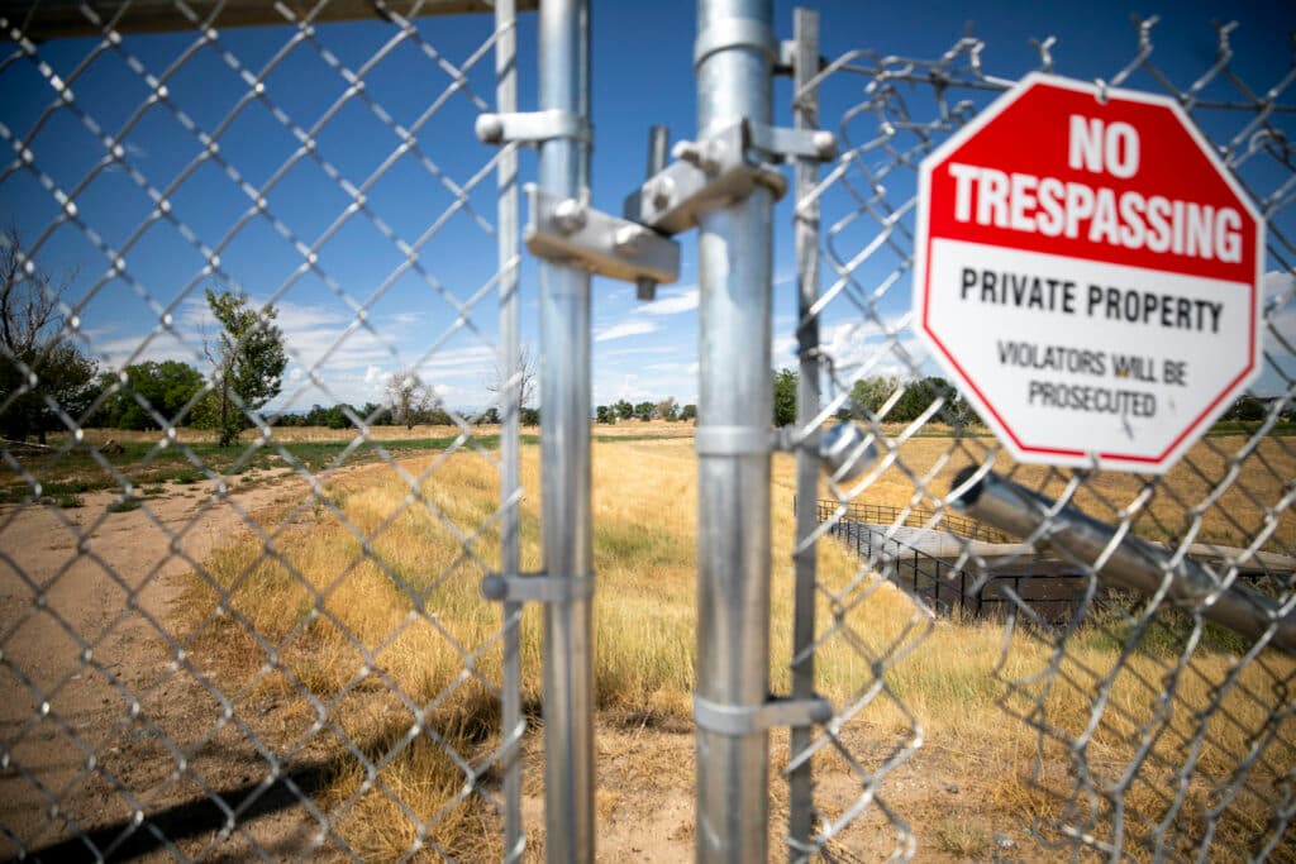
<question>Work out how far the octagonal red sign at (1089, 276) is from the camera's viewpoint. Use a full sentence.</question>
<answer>The octagonal red sign at (1089, 276) lies at roughly 0.567 metres from the camera.</answer>
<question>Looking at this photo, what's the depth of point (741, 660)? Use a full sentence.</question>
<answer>Point (741, 660) sits 0.517 metres from the camera.</answer>
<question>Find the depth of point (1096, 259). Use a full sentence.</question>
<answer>The estimated depth of point (1096, 259) from the camera is 0.569 metres.</answer>
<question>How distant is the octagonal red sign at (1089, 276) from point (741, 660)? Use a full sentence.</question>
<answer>The vector from point (741, 660) to the octagonal red sign at (1089, 276) has a length of 0.386 metres.</answer>
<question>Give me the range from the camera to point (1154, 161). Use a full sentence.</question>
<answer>Relative to the camera, point (1154, 161) sits at a depth of 0.588 metres.</answer>
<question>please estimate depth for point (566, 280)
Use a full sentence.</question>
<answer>Seen from the camera, point (566, 280) lies at a depth of 0.537 metres.</answer>
